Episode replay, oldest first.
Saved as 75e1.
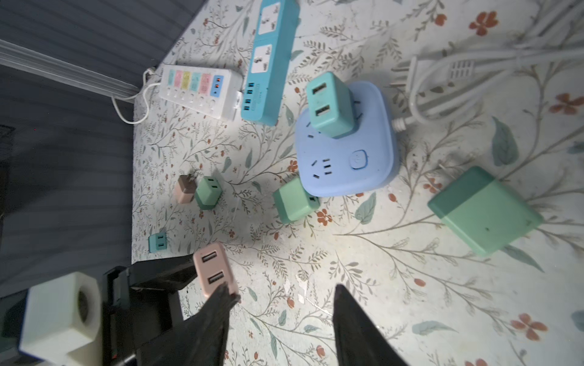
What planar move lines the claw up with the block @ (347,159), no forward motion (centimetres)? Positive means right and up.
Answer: 6.6, 1.5
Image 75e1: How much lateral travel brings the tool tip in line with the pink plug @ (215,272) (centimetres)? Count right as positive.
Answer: -5.4
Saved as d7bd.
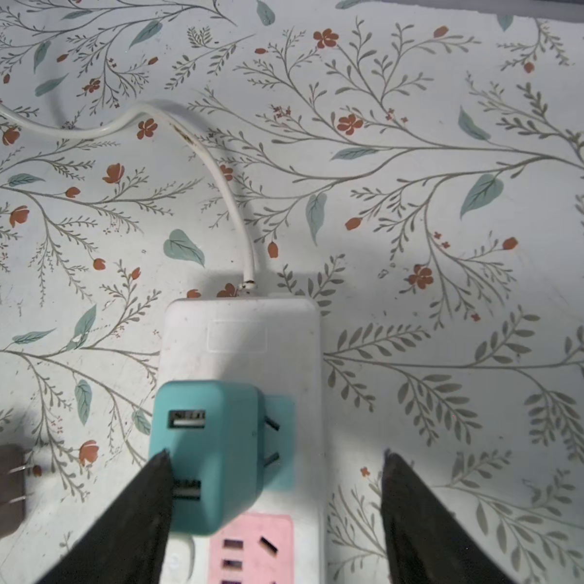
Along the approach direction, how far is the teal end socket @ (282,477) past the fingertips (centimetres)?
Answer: 2.5
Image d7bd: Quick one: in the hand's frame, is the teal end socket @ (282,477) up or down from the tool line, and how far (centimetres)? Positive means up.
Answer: -3.9
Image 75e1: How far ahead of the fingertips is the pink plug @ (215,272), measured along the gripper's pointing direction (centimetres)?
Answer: 5.9
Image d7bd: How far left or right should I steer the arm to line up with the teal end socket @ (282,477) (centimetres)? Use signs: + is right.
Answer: 0.3
